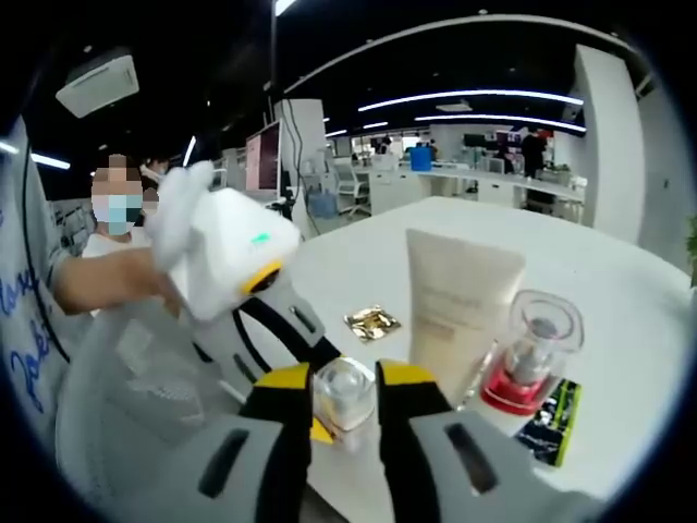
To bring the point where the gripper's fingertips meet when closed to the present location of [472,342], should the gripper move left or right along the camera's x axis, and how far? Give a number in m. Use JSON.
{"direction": "right", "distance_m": 0.051}

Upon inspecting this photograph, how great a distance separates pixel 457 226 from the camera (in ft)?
2.174

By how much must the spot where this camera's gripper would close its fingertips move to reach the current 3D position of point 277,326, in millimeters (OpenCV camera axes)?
(-62, -7, 29)

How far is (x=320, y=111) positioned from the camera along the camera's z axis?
12.832 ft

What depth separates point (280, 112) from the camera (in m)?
3.665

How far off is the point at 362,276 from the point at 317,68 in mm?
3917

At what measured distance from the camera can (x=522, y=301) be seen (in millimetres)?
78

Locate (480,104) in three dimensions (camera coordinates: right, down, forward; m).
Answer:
(3.058, -3.552, 3.610)

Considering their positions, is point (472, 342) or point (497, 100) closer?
point (472, 342)

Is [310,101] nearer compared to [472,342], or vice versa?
[472,342]

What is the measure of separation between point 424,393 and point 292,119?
466.3 centimetres

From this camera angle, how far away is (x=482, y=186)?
193.2cm

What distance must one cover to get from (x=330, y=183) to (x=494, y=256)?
12.326ft

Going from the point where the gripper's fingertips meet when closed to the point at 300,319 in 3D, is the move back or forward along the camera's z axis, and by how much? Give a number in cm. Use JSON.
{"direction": "forward", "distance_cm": 3.9}

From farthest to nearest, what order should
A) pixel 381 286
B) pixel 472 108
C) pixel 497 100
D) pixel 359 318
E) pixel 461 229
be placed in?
pixel 472 108
pixel 497 100
pixel 461 229
pixel 381 286
pixel 359 318

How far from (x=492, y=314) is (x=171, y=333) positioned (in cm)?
46.7

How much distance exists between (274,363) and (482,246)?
0.274 m

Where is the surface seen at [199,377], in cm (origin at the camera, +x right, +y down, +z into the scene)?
(-20.0, 16.1, 23.5)

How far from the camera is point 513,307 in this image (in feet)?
0.260

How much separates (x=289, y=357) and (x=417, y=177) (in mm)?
2641

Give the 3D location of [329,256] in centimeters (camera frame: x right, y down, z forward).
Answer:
(-4.1, -0.9, 55.5)

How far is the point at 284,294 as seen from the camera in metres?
0.167

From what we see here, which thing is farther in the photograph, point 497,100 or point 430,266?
point 497,100

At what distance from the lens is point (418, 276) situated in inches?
4.34

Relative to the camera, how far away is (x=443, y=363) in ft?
0.358

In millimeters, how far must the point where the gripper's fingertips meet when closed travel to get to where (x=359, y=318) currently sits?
209

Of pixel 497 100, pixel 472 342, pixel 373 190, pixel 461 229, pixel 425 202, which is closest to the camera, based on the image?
pixel 472 342
